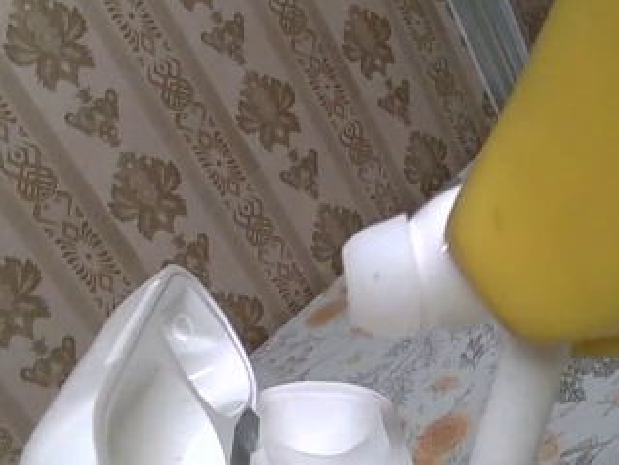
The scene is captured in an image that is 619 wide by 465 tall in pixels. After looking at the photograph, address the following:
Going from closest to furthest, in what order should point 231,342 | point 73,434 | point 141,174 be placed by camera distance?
1. point 73,434
2. point 231,342
3. point 141,174

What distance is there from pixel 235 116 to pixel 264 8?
102mm

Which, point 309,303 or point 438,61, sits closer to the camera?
point 309,303

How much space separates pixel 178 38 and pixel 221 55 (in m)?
0.04

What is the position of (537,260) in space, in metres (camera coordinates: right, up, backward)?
(0.019, -0.002, -0.064)

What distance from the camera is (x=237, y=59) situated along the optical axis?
2.237 feet

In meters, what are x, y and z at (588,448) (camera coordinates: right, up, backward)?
(0.132, -0.102, -0.348)

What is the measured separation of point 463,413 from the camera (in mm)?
423

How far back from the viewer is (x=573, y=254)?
2.37 inches

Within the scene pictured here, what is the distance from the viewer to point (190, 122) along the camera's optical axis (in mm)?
652

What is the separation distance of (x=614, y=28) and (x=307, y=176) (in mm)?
665

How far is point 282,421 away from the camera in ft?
0.31

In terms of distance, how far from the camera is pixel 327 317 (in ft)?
2.09

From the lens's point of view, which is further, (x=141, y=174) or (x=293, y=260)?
(x=293, y=260)

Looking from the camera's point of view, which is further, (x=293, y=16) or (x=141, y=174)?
(x=293, y=16)

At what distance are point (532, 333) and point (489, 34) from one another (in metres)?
0.82

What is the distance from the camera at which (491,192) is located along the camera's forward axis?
6.7 cm

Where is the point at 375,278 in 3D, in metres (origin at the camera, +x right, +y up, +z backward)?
(0.007, -0.005, -0.075)

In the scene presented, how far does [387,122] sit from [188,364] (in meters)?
0.70

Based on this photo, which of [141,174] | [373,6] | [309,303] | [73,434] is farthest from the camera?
[373,6]

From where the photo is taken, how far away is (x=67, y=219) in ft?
1.92

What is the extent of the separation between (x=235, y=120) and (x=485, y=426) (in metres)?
0.62

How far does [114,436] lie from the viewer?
6.2cm
